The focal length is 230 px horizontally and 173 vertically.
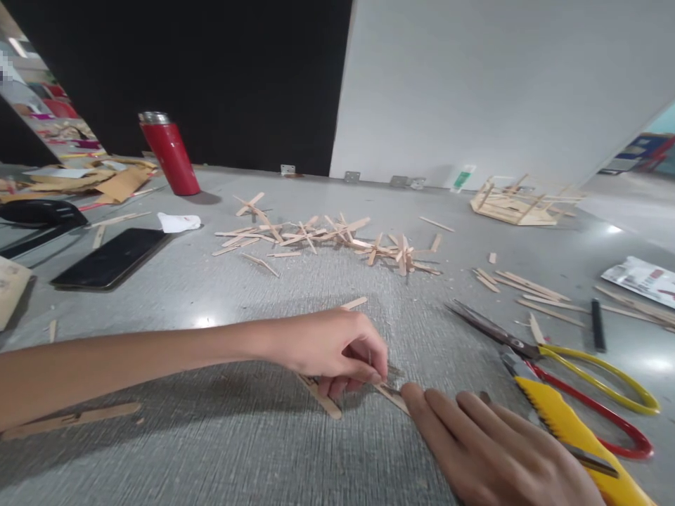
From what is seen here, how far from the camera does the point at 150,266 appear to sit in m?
0.331

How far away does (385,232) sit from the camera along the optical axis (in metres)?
0.503

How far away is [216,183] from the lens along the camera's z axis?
24.63 inches

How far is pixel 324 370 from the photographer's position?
0.624 ft

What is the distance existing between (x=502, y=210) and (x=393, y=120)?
0.433 metres

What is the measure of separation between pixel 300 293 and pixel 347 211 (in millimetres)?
343

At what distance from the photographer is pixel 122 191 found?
487 millimetres

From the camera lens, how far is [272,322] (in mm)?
195

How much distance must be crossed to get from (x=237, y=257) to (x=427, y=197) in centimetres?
60.0

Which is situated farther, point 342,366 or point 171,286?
point 171,286

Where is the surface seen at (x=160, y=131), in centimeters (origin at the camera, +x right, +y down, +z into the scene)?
(-35.3, -32.2, 42.0)

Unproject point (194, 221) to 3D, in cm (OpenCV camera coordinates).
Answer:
(-28.0, -8.1, 42.1)

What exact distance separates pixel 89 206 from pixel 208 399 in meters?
0.567

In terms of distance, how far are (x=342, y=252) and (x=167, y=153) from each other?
18.27 inches

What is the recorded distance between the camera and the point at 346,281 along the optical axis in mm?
353

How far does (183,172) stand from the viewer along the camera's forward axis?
0.491m

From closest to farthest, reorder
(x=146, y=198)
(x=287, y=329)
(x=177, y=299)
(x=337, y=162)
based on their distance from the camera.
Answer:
(x=287, y=329), (x=177, y=299), (x=146, y=198), (x=337, y=162)

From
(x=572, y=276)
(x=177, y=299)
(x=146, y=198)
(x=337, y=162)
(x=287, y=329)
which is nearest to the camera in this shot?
(x=287, y=329)

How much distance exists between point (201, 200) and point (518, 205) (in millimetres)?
858

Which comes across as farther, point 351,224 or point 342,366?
point 351,224

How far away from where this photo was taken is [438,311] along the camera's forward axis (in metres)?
0.327

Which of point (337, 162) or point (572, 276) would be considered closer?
point (572, 276)

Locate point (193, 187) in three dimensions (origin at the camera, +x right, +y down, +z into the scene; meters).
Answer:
(-0.357, -0.216, 0.534)
